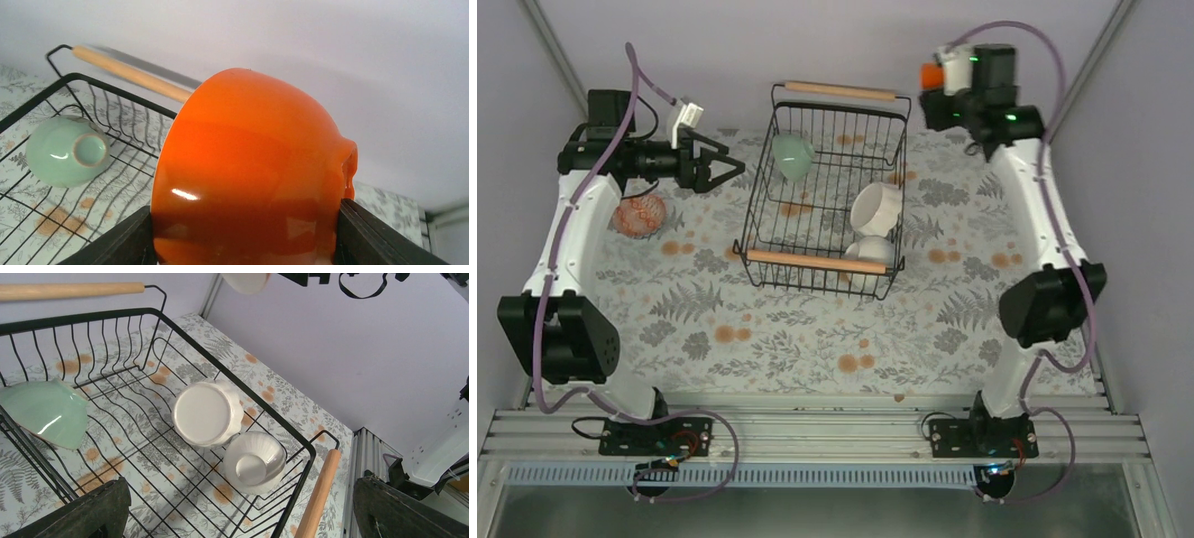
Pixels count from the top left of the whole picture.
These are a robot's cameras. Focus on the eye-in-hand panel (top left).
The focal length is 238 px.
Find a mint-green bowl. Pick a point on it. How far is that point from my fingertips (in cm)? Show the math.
Where the fingertips would meet: pixel (240, 219), depth ≈ 9.5 cm
Mint-green bowl: pixel (63, 152), depth ≈ 34.7 cm
Forward = object depth − fingertip depth = 34.7 − 9.5 = 25.2 cm
Right of the fingertips ≈ -25.6 cm
Down from the fingertips ≈ -0.8 cm
Total distance = √(forward² + right² + down²) = √(25.2² + (-25.6)² + (-0.8)²) = 35.9 cm
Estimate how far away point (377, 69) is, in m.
0.280
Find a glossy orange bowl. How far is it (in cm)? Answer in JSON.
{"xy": [248, 171], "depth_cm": 7.8}
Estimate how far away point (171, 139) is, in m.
0.082
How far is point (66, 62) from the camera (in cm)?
47.8
